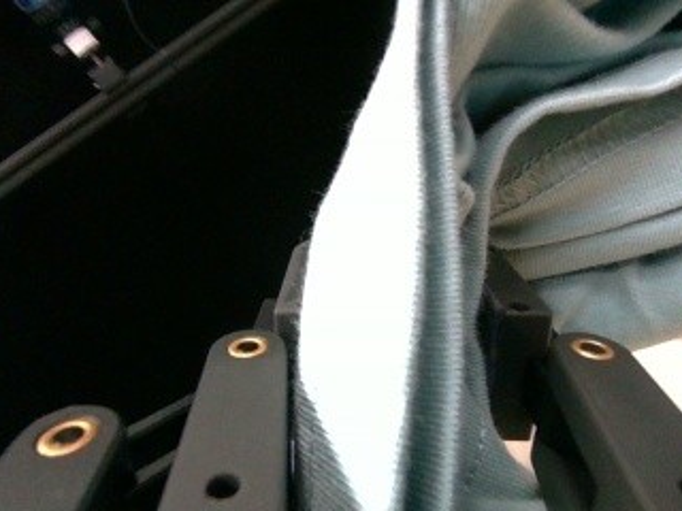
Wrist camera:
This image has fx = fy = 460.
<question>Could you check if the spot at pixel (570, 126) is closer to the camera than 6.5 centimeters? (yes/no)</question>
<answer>no</answer>
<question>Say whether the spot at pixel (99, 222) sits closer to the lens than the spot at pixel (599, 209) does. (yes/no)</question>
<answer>no</answer>
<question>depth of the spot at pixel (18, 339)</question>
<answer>about 86.2 centimeters</answer>
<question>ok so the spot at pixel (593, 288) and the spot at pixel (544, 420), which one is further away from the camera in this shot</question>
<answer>the spot at pixel (593, 288)</answer>
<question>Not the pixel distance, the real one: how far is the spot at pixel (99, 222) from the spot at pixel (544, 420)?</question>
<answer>about 89.6 centimeters</answer>
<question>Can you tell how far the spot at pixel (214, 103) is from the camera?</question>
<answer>about 82.8 centimeters</answer>
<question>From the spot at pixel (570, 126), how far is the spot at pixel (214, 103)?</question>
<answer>about 81.7 centimeters</answer>
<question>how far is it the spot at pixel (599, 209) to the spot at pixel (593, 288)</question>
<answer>about 3.0 centimeters</answer>
